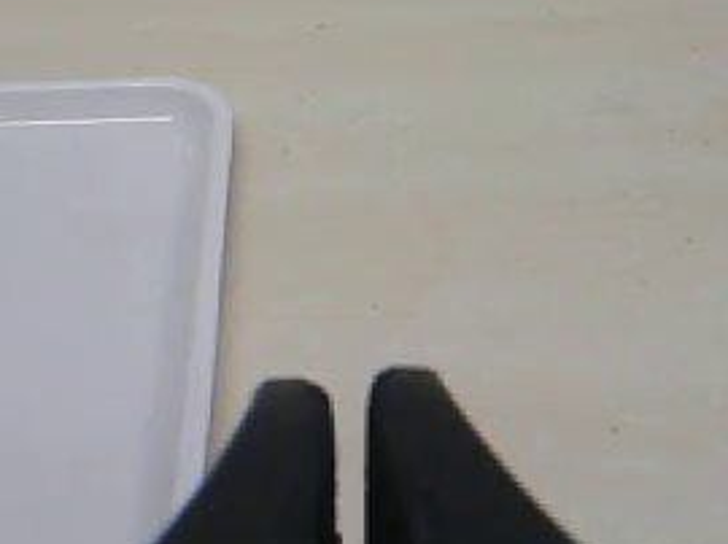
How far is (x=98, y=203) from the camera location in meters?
0.456

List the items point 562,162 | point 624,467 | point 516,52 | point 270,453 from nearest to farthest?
1. point 270,453
2. point 624,467
3. point 562,162
4. point 516,52

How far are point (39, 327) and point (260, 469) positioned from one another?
324 mm

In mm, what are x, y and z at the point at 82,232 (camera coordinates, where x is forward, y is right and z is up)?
(443, -95, 13)

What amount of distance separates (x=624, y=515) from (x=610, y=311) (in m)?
0.079

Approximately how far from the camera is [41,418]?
37.7cm

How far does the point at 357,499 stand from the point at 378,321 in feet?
0.228

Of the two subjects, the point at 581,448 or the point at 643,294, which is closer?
the point at 581,448

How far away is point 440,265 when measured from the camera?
0.427 m

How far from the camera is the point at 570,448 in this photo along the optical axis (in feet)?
1.205

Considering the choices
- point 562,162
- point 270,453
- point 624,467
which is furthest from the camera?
point 562,162

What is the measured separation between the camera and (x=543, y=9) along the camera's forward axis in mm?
557

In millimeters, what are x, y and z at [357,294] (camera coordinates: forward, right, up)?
(417, -2, -7)

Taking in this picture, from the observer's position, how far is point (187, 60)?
20.96 inches

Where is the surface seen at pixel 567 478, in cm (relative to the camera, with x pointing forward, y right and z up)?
(35.9, 5.3, -5.4)

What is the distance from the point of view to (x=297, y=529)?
0.089 meters

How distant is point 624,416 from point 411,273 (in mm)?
84

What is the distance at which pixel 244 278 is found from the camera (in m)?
0.424

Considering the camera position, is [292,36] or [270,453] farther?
[292,36]

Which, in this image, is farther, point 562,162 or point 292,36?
point 292,36

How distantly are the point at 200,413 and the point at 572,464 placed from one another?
0.101 m

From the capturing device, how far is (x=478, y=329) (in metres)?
0.403

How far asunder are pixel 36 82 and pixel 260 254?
0.137m
